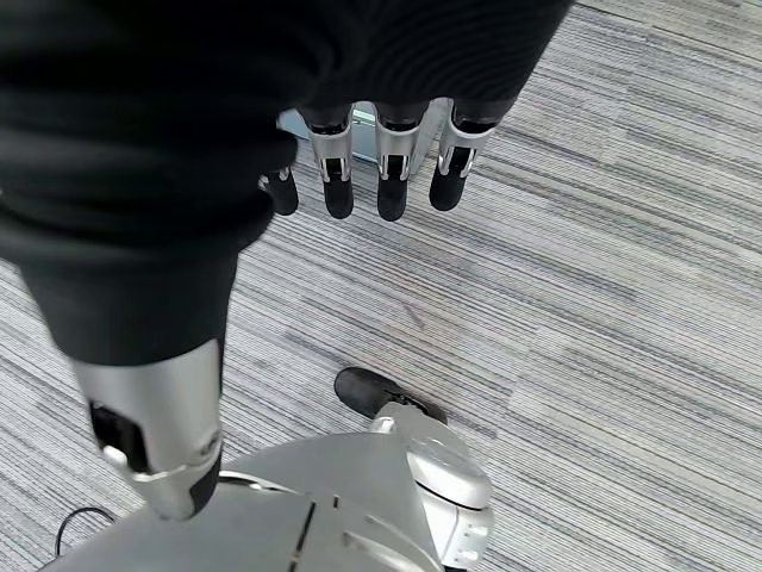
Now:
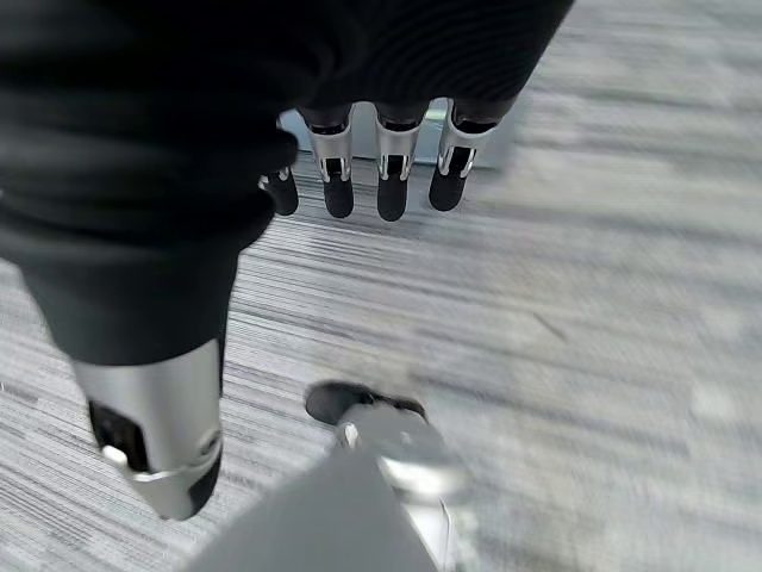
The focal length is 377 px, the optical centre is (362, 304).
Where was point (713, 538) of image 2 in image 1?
[499, 512]
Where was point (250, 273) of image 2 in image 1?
hidden
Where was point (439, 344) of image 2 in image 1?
[318, 309]
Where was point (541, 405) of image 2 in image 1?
[388, 376]
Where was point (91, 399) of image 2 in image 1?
on the gripper
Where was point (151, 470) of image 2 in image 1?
on the gripper
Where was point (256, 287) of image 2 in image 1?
hidden
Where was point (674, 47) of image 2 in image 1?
[580, 97]
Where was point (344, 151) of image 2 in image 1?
on the gripper
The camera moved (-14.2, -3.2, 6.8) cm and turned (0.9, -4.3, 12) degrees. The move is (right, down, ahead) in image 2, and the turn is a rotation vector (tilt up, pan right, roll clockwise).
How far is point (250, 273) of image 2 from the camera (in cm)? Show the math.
In image 1: hidden, so can't triangulate
Depth by eye: about 68.7 cm
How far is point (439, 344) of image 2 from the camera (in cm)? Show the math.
In image 1: (318, 309)
Lens distortion: small
With the camera's turn undone = (318, 309) rotated by (-0.9, 4.3, -12) degrees = (349, 321)
Shift in x = 349 - 439 = -90 px
Pixels from centre = 349 - 362 = -13 px
Depth = (focal length * move right - pixels from centre * move ahead) / shift = (377 * (-14.2) - (-13) * 6.8) / (-90) = (-5353.4 - (-88.4)) / (-90) = -5265 / (-90) = 58.5 cm
